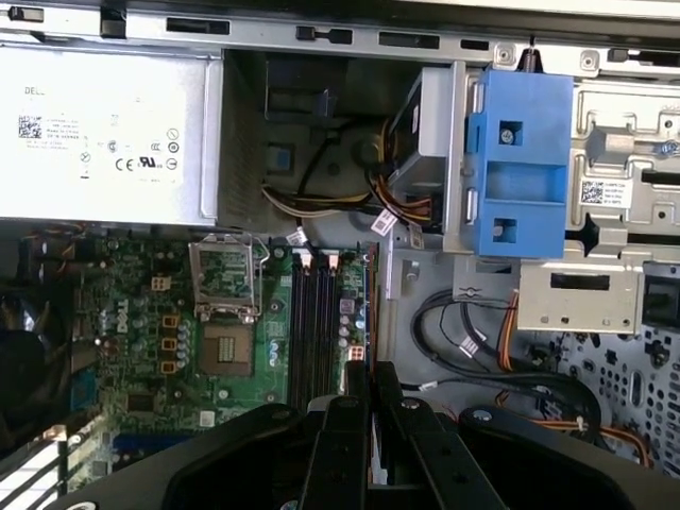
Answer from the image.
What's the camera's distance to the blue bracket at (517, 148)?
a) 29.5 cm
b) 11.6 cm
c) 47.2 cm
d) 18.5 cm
d
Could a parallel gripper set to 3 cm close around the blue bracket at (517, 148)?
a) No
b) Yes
a
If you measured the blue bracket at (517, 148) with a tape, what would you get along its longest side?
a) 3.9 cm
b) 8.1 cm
b
